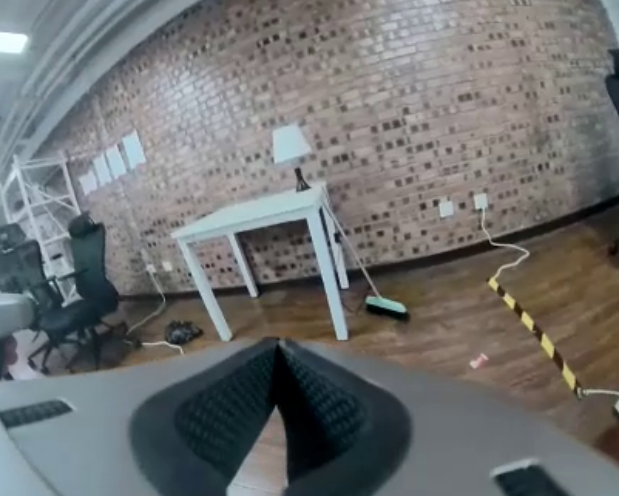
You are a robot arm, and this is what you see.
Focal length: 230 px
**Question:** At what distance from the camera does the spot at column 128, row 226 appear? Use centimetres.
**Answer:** ~184.6 centimetres

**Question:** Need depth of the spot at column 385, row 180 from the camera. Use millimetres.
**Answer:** ~1409 millimetres

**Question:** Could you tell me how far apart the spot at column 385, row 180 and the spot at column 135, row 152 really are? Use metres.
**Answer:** ~2.000 metres

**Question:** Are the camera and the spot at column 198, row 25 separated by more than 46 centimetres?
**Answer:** Yes

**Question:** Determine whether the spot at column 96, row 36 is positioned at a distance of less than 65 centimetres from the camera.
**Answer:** No

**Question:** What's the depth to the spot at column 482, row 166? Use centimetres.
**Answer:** ~128.2 centimetres

